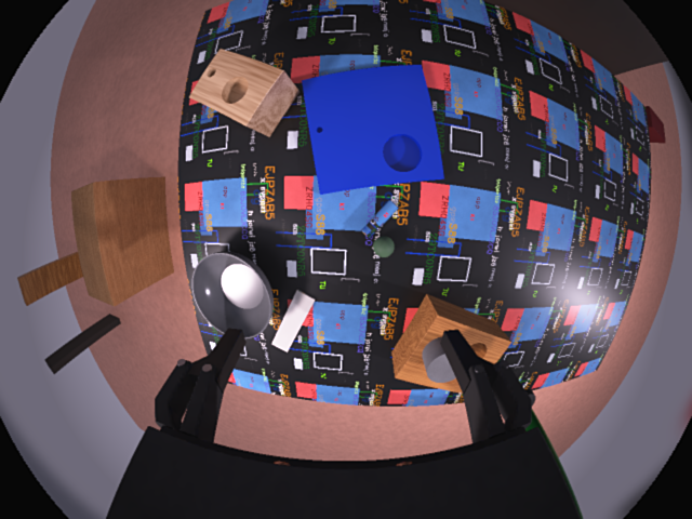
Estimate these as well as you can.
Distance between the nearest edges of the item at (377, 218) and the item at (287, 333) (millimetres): 114 millimetres
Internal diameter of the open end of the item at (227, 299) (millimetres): 124 millimetres
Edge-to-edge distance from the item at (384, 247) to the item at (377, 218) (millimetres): 6 millimetres
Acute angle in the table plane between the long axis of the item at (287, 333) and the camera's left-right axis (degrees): 62°
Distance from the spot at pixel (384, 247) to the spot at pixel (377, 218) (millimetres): 34 millimetres
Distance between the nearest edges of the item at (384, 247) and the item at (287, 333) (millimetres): 107 millimetres
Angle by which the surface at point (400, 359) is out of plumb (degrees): 1°
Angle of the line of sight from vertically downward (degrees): 18°
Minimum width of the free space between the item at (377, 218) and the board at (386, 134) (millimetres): 18 millimetres
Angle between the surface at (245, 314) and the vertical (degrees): 54°
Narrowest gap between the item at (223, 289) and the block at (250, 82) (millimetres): 150 millimetres
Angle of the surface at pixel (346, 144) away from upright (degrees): 90°
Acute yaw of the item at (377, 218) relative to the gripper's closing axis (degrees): 49°
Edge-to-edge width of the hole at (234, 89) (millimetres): 34 millimetres
